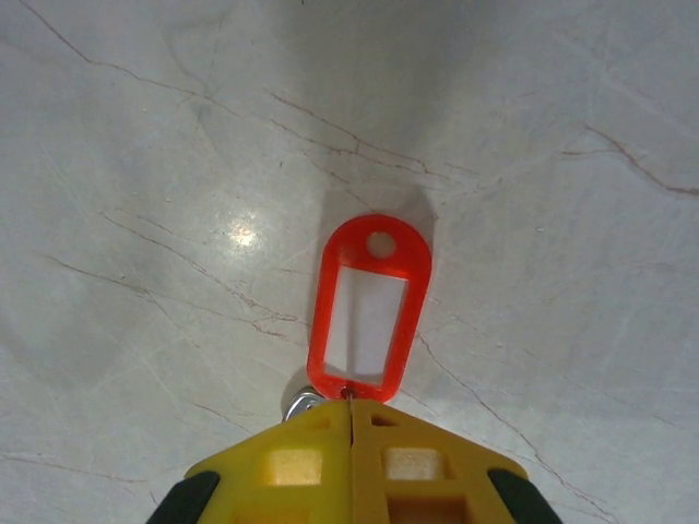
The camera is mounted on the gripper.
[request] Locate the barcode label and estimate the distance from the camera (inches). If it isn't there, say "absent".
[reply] absent
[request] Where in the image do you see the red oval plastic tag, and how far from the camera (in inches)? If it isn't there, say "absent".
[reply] column 369, row 317, 4 inches
